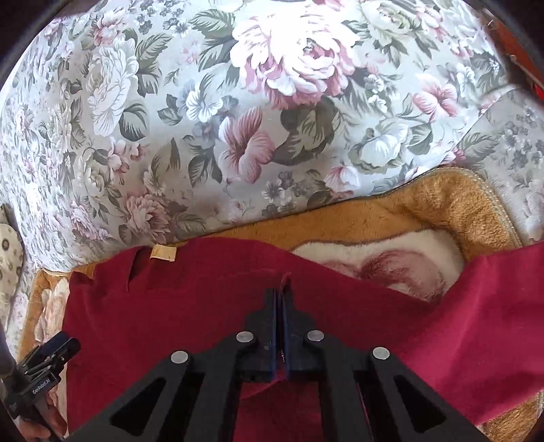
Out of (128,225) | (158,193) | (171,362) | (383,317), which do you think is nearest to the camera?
(171,362)

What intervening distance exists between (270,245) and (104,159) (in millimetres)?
239

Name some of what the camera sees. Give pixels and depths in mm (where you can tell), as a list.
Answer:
- label (163, 253): 231 mm
- garment (170, 306)

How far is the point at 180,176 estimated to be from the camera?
198 mm

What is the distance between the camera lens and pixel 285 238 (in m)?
0.21

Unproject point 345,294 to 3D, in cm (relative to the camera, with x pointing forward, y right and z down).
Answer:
(13.4, 4.9, 3.6)

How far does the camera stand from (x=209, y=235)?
0.794 ft

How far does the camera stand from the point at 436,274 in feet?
0.41

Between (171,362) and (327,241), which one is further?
(327,241)

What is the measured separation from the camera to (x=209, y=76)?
147 mm

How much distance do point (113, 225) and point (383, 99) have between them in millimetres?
362

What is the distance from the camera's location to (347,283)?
5.53 inches

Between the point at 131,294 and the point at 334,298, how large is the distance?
212 mm

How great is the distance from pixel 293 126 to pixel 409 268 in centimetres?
15.3

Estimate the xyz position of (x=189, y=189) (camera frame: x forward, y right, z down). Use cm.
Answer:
(20.7, -9.0, -5.6)

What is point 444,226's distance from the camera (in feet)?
0.47

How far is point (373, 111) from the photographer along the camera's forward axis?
0.14 meters

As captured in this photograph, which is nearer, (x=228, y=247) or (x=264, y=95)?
(x=264, y=95)
